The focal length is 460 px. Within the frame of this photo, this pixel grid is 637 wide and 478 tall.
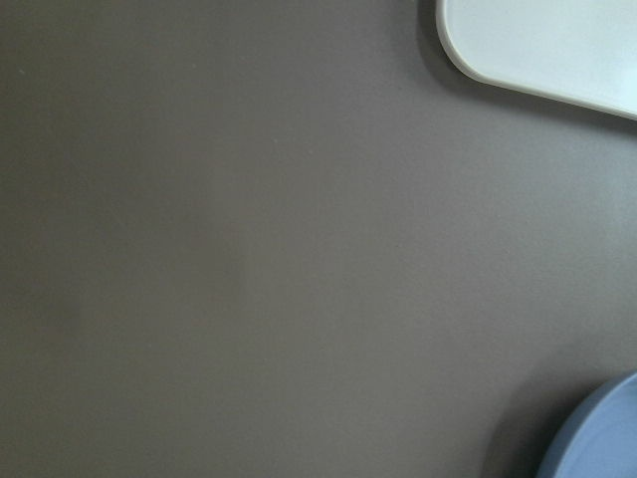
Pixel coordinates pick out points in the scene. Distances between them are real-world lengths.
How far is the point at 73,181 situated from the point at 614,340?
34.1cm

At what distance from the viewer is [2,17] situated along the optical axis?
194mm

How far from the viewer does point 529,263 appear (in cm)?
28.9

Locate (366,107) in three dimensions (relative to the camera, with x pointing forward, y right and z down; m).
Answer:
(0.251, 0.026, -0.073)

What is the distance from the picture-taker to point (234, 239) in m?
0.227

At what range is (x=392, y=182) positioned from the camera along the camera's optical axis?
25.7 cm

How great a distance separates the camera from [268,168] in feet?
0.765

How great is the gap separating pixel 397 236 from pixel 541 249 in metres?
0.104

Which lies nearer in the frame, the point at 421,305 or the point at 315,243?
the point at 315,243

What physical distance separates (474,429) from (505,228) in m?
0.122

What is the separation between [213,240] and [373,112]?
0.363ft

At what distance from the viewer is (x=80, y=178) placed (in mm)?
205

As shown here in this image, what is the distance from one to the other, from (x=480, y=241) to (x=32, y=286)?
0.234m

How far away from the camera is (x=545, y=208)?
293mm

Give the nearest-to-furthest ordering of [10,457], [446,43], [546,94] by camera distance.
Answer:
[10,457] < [446,43] < [546,94]

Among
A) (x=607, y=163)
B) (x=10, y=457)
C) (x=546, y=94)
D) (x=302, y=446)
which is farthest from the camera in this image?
(x=607, y=163)

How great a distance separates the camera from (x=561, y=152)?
0.976 ft

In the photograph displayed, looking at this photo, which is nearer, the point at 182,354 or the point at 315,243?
the point at 182,354

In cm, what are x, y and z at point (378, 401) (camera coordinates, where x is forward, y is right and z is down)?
(25.4, 3.3, 8.8)

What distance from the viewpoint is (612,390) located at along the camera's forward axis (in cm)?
27.5

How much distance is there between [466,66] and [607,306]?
0.188m

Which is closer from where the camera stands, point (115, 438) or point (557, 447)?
point (115, 438)

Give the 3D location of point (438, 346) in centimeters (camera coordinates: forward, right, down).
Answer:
(26.7, 6.9, 6.0)
